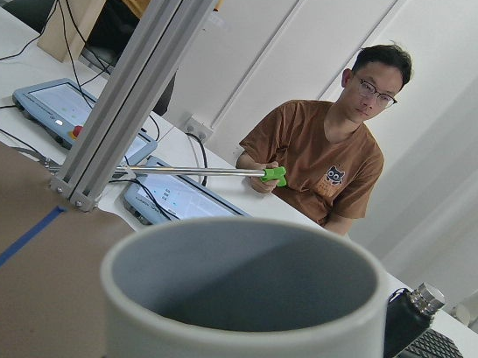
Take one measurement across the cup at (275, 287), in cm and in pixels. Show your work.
Physical size ≈ 8.1 cm
Opposite edges: (103, 287), (386, 287)
Apparent size = 386 - 103 = 283 px
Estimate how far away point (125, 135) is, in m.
0.52
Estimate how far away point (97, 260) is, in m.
0.51
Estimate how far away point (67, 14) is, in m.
1.13
